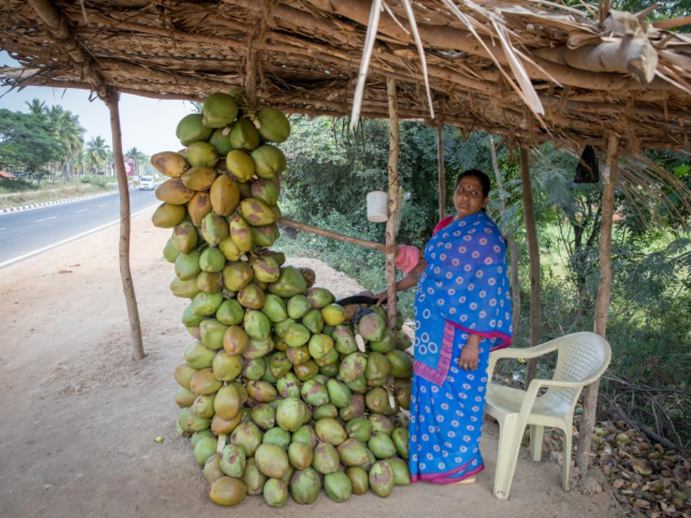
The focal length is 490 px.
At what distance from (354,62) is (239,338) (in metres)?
1.54

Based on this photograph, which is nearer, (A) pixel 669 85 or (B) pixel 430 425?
(A) pixel 669 85

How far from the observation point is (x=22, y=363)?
13.4ft

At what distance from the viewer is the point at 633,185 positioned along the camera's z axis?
3.58 metres

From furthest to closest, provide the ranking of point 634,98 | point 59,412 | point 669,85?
point 59,412
point 634,98
point 669,85

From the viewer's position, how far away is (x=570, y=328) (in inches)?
211

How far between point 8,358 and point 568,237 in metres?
7.17

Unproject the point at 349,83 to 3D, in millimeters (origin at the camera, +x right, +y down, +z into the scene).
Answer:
(26, -1122, 3101)

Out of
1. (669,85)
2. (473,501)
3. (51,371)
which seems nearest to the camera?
(669,85)

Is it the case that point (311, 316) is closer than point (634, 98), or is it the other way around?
point (634, 98)

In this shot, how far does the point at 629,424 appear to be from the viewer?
3.87 metres

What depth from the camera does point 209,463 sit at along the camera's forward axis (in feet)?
8.24

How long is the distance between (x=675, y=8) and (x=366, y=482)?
3972 mm

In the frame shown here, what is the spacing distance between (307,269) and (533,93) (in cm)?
209

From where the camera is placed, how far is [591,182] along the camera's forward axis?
2934mm

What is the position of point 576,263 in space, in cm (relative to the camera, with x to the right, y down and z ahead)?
(306, 6, 632)

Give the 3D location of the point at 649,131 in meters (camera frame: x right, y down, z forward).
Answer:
(1.55, -0.65, 2.42)

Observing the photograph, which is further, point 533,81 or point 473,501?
point 473,501

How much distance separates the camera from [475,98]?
2.50 metres

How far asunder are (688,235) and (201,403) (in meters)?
3.96

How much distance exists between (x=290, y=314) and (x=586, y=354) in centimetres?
174

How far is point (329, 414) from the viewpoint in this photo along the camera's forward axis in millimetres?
2645

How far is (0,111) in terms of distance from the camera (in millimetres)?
31810
